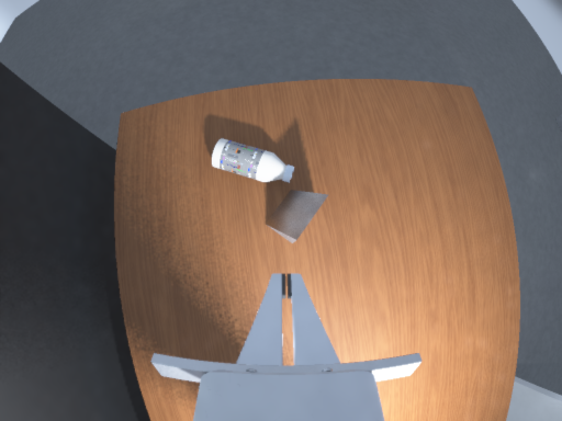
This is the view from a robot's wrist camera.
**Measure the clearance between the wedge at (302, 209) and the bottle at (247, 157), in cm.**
1.7 centimetres

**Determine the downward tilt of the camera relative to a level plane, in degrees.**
80°

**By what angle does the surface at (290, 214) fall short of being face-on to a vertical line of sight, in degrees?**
62°

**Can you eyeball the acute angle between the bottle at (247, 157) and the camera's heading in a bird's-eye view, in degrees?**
76°

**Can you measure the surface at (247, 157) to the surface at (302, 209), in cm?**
13.3 centimetres

